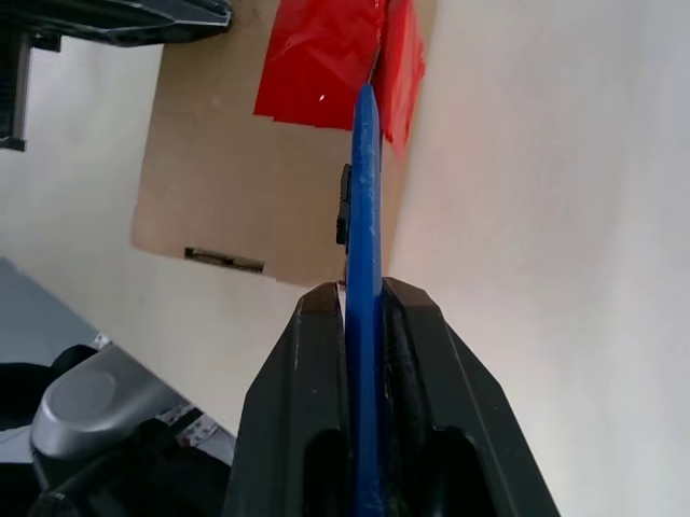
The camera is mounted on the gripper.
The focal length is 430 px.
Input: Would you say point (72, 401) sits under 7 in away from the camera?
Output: no
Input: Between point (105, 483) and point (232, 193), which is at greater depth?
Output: point (105, 483)
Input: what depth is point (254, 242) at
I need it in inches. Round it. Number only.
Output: 6
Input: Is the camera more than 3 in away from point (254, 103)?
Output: yes
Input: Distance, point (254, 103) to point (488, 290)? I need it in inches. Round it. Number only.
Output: 5
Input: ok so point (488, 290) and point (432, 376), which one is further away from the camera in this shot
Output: point (488, 290)
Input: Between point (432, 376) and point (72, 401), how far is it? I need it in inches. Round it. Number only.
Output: 17
